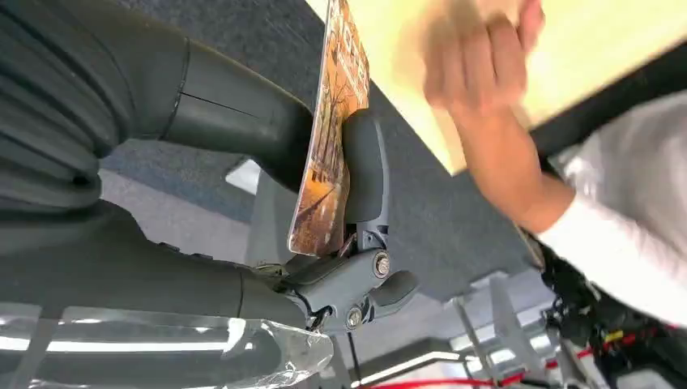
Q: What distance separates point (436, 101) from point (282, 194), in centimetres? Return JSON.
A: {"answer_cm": 91.1}
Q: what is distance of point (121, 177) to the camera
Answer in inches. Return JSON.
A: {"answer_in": 49.9}
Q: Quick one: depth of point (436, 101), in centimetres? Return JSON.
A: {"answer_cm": 35.1}
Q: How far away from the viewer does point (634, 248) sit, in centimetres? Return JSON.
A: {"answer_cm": 55.1}
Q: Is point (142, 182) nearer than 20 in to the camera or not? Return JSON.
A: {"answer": false}
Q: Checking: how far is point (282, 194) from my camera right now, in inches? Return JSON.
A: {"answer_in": 47.4}
